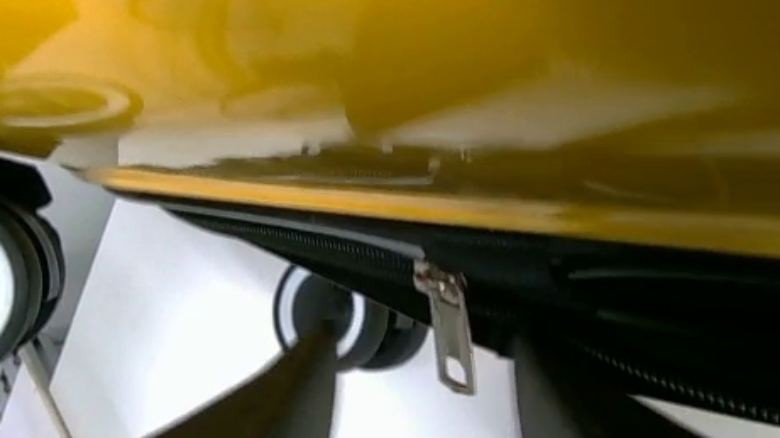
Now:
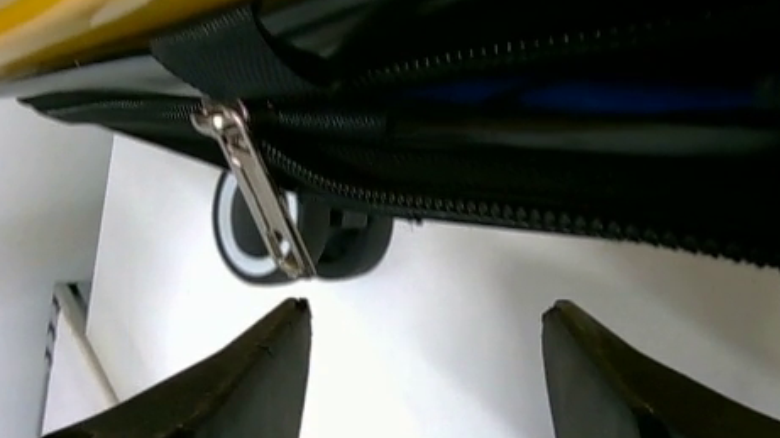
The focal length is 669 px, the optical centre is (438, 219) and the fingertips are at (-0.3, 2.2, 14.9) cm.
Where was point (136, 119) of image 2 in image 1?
[306, 249]
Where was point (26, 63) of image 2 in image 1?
[232, 202]
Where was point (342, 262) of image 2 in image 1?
[384, 355]
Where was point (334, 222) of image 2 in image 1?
[390, 323]
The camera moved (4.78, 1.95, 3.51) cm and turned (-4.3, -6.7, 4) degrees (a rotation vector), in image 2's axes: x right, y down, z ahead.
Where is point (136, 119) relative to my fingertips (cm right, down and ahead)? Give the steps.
In image 1: (306, 249)
Lens distortion: small
With the camera's turn undone = (306, 249) rotated by (4.3, 6.7, -4) degrees = (386, 205)
Disparity in x = 386 - 136 = 250 px
Pixels from centre = 386 - 438 = -52 px
Depth = (focal length * move right - pixels from centre * move ahead) / disparity = (669 * 4.78 - (-52) * 3.51) / 250 = (3197.82 - (-182.52)) / 250 = 3380.34 / 250 = 13.5 cm
Right of the camera = (x - centre x) * depth / focal length = (136 - 438) * 13.5 / 669 = -6.1 cm
Down from the camera = (y - centre y) * depth / focal length = (119 - 219) * 13.5 / 669 = -2.0 cm
From the fingertips = (right, down, depth) - fingertips = (-6.1, -2.0, 13.5) - (-0.3, 2.2, 14.9) = (-5.8, -4.2, -1.4) cm
Would closing now pinch that exact spot? no
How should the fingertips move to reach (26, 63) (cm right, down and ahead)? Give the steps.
In image 1: (232, 202)
Lens distortion: small
With the camera's turn undone = (232, 202) rotated by (4.3, 6.7, -4) degrees = (312, 164)
Disparity in x = 312 - 26 = 286 px
Pixels from centre = 312 - 438 = -126 px
Depth = (focal length * move right - pixels from centre * move ahead) / disparity = (669 * 4.78 - (-126) * 3.51) / 286 = (3197.82 - (-442.26)) / 286 = 3640.08 / 286 = 12.7 cm
Right of the camera = (x - centre x) * depth / focal length = (26 - 438) * 12.7 / 669 = -7.8 cm
Down from the camera = (y - centre y) * depth / focal length = (63 - 219) * 12.7 / 669 = -3.0 cm
From the fingertips = (right, down, depth) - fingertips = (-7.8, -3.0, 12.7) - (-0.3, 2.2, 14.9) = (-7.5, -5.2, -2.2) cm
Would closing now pinch that exact spot? no
